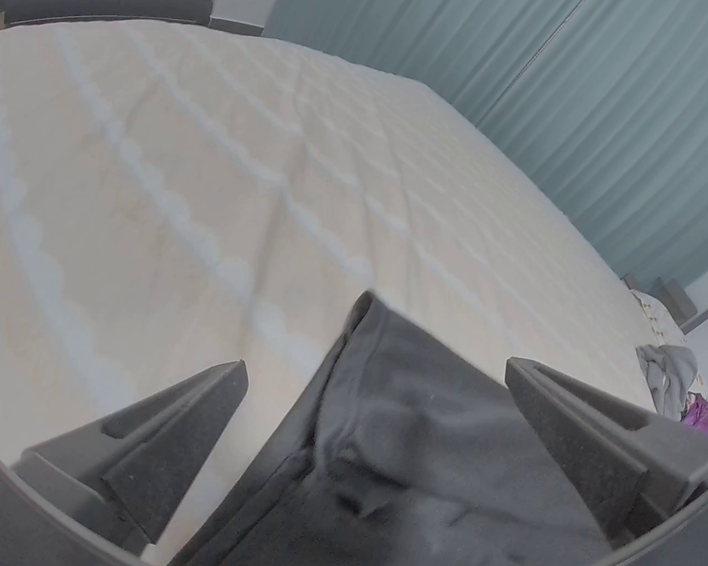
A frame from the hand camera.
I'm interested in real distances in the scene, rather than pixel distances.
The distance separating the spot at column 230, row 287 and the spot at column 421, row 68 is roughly 1670mm.
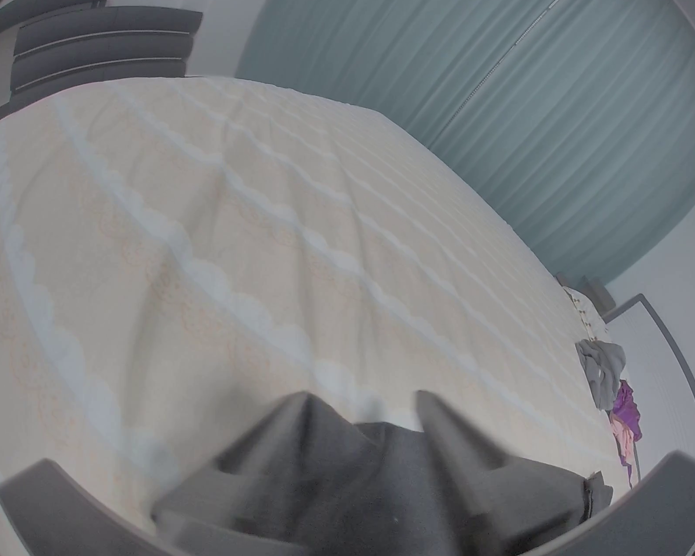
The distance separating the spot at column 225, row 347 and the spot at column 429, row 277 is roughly 190mm.
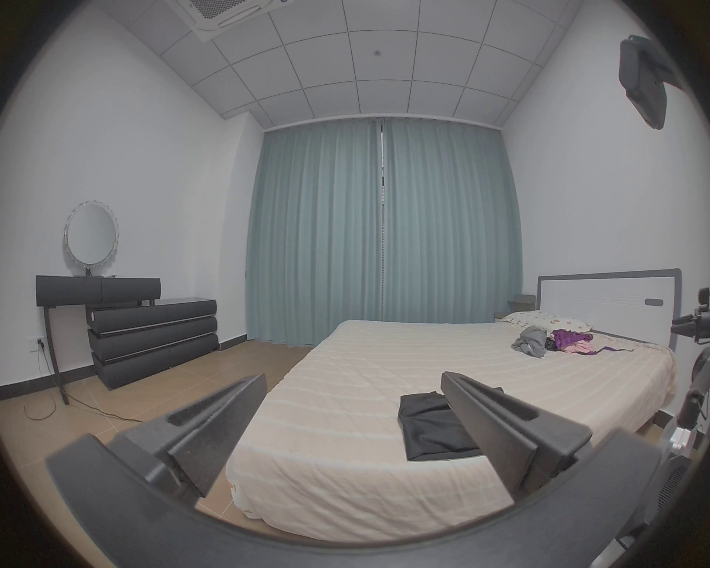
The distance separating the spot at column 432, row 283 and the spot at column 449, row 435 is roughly 1768mm.
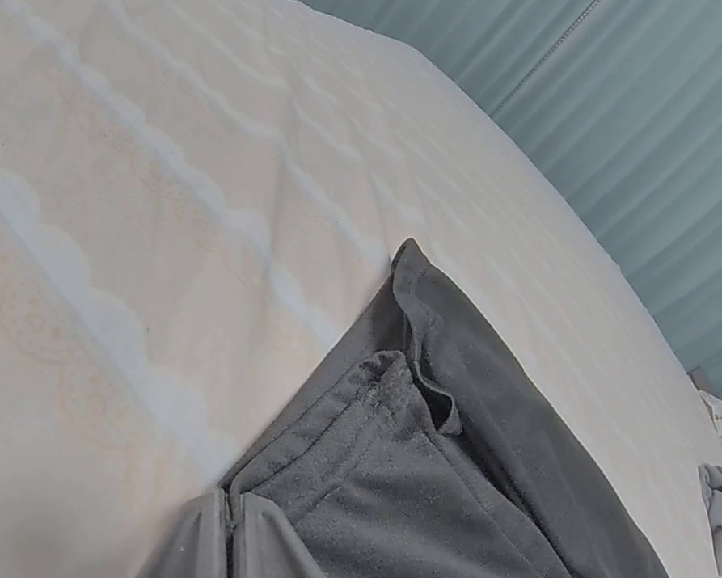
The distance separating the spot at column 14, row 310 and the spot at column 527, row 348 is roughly 318mm.
